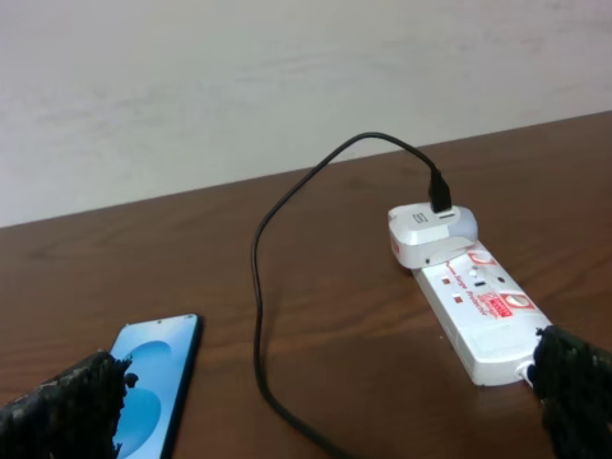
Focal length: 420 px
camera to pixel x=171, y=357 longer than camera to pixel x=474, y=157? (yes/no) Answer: No
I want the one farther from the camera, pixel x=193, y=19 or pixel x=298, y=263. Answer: Pixel x=193, y=19
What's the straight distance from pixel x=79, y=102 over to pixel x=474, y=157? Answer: 52.3 cm
